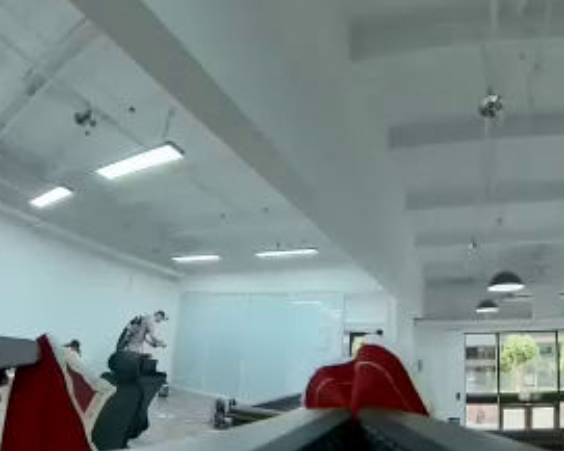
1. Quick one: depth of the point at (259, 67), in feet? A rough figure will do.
5 feet.
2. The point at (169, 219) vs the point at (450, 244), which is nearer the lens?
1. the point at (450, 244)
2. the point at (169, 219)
1
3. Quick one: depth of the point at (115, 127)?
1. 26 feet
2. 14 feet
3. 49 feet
2
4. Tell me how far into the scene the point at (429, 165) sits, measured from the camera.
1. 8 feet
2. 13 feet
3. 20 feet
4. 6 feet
2
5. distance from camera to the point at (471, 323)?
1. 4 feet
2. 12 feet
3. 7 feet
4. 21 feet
4
